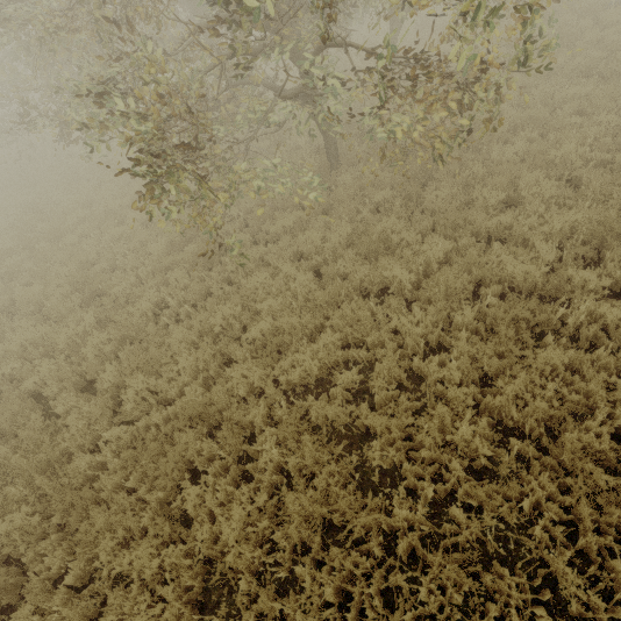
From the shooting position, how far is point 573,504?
3710 millimetres

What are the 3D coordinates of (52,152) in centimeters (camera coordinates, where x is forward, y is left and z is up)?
(1899, 1304, 795)

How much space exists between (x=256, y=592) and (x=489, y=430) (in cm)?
329

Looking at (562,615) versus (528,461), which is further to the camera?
(528,461)

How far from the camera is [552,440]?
443 cm

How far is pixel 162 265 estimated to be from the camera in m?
9.06

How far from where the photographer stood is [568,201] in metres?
6.77

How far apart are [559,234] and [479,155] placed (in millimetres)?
3675

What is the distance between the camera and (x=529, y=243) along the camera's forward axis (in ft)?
20.6

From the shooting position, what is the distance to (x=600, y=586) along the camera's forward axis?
3332 millimetres

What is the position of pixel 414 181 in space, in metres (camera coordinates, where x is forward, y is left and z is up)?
(8.28, -2.29, 2.82)

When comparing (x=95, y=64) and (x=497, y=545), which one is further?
(x=95, y=64)

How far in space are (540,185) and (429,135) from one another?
8.60 ft

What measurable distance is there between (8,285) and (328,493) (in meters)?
11.0

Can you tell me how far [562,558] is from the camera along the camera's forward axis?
348 centimetres

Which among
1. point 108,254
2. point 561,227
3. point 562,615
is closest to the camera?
point 562,615

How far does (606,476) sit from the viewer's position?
3629mm

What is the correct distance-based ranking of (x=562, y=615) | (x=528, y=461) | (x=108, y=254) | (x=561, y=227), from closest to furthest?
1. (x=562, y=615)
2. (x=528, y=461)
3. (x=561, y=227)
4. (x=108, y=254)

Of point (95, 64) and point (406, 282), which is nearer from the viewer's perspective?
point (406, 282)

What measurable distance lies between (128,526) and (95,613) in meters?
0.97

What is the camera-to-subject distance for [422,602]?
3744mm

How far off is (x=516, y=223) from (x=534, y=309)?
203 cm

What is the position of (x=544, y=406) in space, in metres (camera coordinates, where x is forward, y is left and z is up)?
(4.28, -2.71, -1.11)
